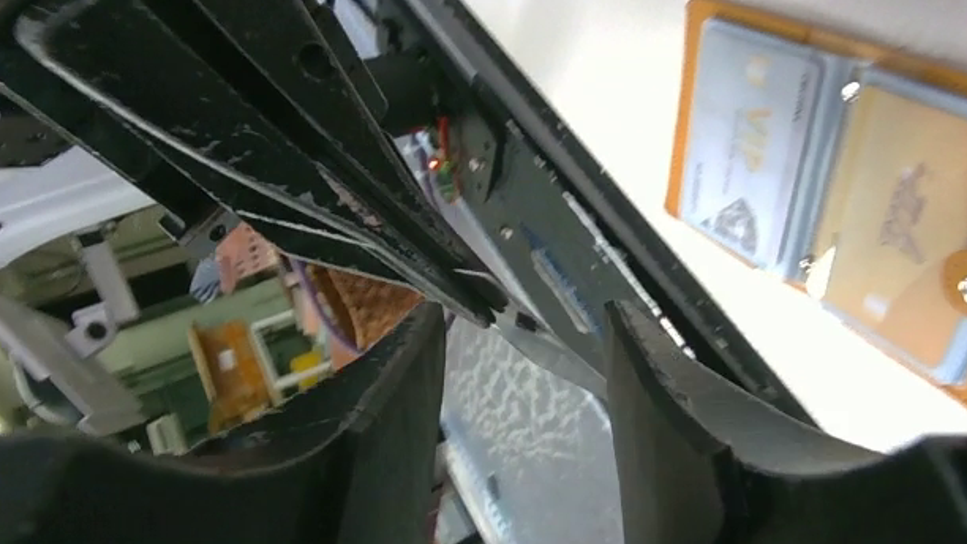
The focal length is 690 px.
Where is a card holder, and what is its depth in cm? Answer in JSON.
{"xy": [893, 179], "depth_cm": 22.1}
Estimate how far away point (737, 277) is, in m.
0.314
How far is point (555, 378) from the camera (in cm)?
51.4
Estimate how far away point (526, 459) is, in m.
0.617
